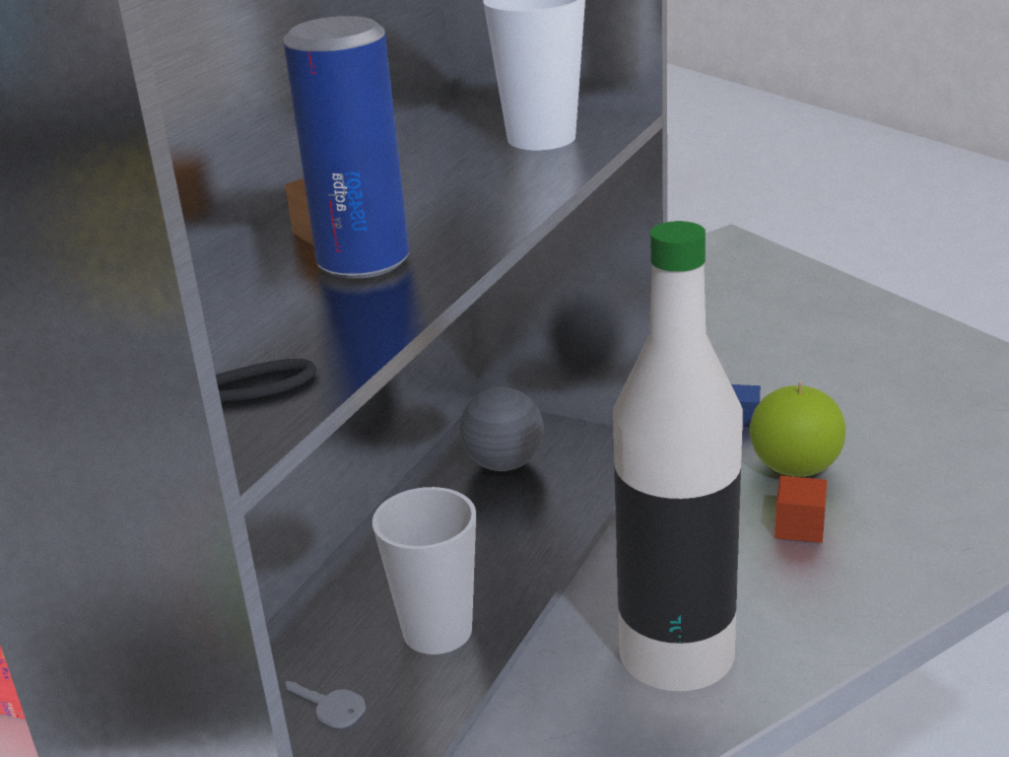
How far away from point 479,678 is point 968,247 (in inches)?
120.31

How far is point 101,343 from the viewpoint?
51.4 cm

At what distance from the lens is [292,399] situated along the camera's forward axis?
605mm

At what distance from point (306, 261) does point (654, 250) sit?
7.88 inches

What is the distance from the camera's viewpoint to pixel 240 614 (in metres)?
0.560

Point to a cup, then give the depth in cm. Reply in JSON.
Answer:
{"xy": [430, 570], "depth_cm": 80.5}

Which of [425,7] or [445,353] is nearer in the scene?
[425,7]

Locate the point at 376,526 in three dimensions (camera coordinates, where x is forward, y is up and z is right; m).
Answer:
(0.817, -0.094, -0.081)

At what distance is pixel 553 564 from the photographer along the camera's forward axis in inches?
36.38

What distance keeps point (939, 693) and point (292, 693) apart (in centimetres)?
155.7

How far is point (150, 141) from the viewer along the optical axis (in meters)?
0.452

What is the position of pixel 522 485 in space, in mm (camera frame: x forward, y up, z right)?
(1012, -84, 14)

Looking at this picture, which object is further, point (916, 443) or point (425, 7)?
point (916, 443)

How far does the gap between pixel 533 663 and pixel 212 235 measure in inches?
13.61

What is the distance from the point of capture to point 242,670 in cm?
57.9

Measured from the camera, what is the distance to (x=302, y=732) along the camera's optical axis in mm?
796

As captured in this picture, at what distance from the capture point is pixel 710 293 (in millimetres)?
1304

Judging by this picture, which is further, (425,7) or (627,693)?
(425,7)
